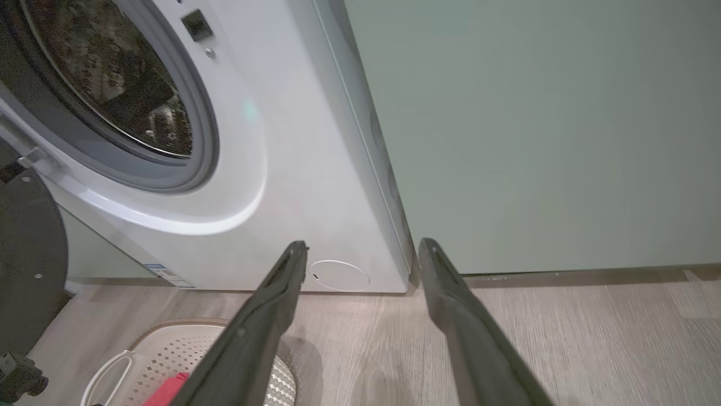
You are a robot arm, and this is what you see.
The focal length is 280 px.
- I'm wondering how far the surface at column 452, row 334 is from the white front-loading washing machine near column 270, row 214. In millimeters, please.
= 356
- For this photo, is the surface at column 452, row 334 or the white front-loading washing machine near column 270, row 214 closer to the camera?
= surface at column 452, row 334
- depth from camera for the surface at column 452, row 223
In millimeters, please.
= 350
